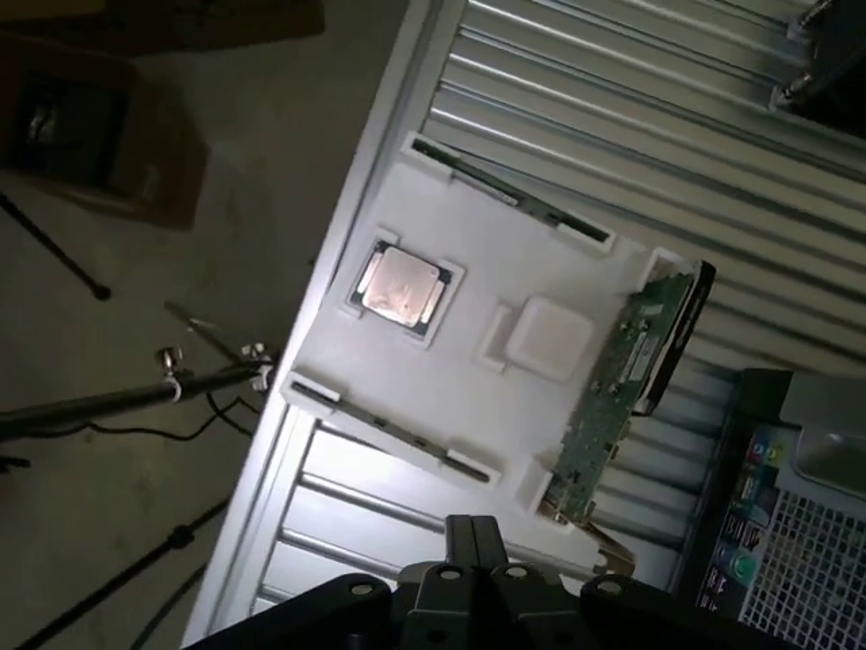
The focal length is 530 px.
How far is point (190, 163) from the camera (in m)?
1.156
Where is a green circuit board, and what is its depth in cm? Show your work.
Location: (647, 317)
Endpoints: (556, 515), (666, 278)
Apparent size = √((666 - 556)² + (515 - 278)²) = 261 px
Real size ≈ 14.8 cm
Depth = focal length · real size / apparent size = 530 · 14.8 / 261 = 30.1 cm
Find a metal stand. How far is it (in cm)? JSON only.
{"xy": [100, 291], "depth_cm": 119.8}
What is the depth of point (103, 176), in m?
0.903
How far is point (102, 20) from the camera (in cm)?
110.6
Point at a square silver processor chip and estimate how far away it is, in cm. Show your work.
Location: (401, 287)
Endpoints: (364, 271), (436, 303)
Apparent size = √((436 - 364)² + (303 - 271)²) = 79 px
Real size ≈ 5.0 cm
Depth = focal length · real size / apparent size = 530 · 5.0 / 79 = 33.5 cm
